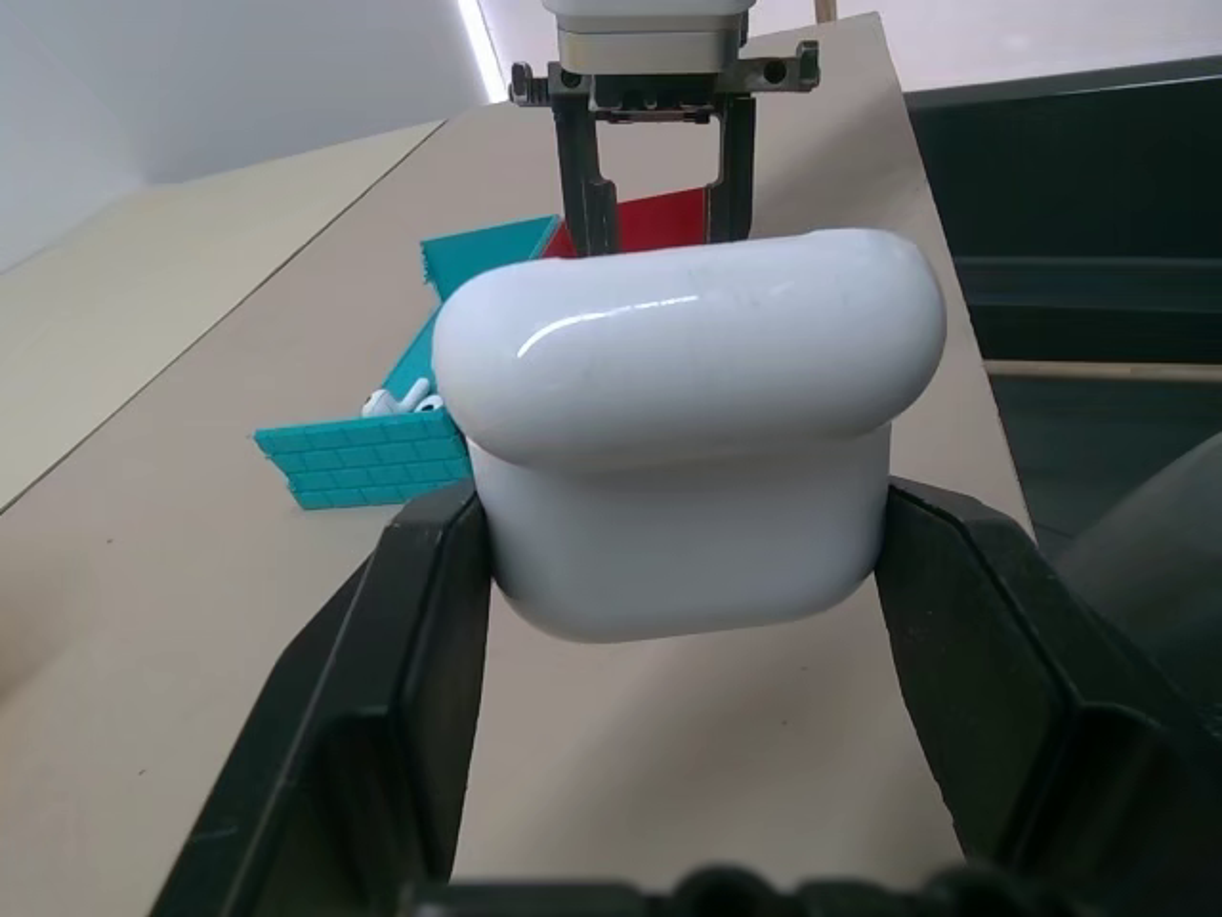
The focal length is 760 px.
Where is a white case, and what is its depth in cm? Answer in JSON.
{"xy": [690, 423], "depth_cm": 7.2}
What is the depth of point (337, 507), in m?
0.239
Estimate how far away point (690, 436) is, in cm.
7.3
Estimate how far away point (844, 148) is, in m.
0.371
